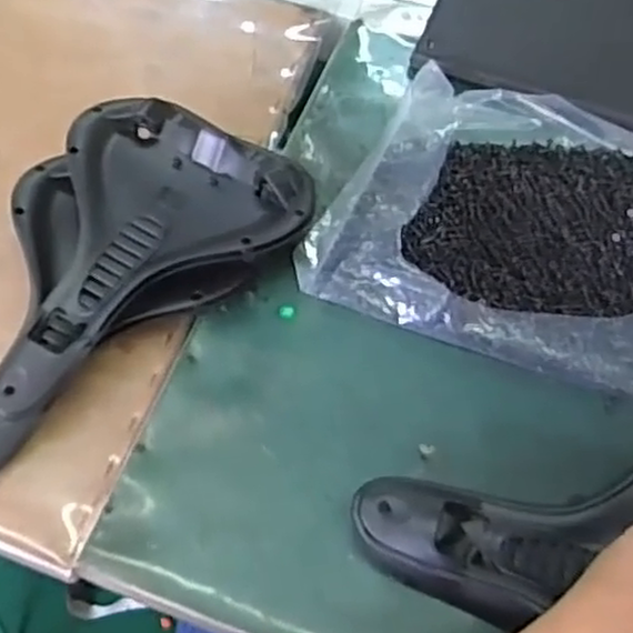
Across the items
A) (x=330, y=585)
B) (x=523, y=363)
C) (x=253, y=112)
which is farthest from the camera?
(x=253, y=112)

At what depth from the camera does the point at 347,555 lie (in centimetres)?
49.4

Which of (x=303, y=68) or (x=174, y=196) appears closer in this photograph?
(x=174, y=196)

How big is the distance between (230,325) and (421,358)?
0.441 ft

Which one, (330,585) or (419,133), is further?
(419,133)

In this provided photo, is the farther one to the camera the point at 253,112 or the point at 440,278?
the point at 253,112

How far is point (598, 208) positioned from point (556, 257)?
5.1 centimetres

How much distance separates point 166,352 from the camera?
1.842ft

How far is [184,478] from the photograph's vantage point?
1.700 feet

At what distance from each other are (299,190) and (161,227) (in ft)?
0.320

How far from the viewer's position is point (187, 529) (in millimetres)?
498

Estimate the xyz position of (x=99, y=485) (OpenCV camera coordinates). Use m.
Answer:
(-0.136, 0.104, 0.520)

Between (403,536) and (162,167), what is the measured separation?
0.991ft

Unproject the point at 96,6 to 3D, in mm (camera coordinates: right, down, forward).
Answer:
(-199, -283, 714)

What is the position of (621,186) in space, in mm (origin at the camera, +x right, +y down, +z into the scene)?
(229, -99, 590)

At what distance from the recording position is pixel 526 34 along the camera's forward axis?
941mm

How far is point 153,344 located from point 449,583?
0.818 ft

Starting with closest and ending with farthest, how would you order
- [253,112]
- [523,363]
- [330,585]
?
[330,585] < [523,363] < [253,112]

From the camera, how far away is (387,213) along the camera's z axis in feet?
1.910

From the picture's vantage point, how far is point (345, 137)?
0.641 meters

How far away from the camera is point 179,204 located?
55.9 centimetres

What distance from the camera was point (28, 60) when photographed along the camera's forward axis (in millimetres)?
689
